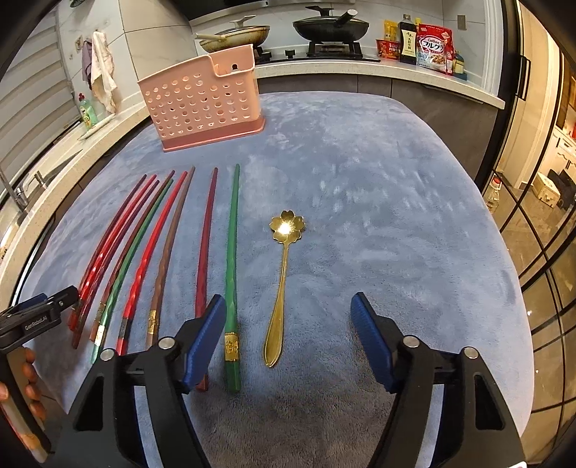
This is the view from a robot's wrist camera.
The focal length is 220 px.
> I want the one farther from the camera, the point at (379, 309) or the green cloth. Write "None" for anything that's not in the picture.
None
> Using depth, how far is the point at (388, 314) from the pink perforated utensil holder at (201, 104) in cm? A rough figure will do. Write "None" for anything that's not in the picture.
35
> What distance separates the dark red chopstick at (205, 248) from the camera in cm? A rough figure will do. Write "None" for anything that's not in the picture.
18
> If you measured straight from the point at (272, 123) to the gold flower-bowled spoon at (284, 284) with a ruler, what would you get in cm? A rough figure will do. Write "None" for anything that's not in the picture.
29
